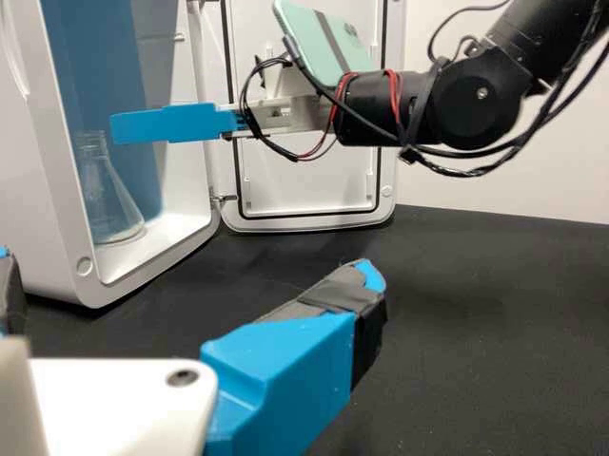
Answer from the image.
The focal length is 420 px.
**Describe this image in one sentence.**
A robot arm with a blue-tipped gripper reaches toward an open white cabinet holding a clear conical flask, with another blue gripper in the foreground over a black surface.

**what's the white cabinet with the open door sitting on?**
a black tabletop

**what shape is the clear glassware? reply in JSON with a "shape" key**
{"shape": "conical"}

**How far away from the viewer does the bench at (x=495, y=314) sit?**
16.8 inches

**Distance between the point at (x=434, y=284) and the incubator at (x=57, y=257) please**
15.5 inches

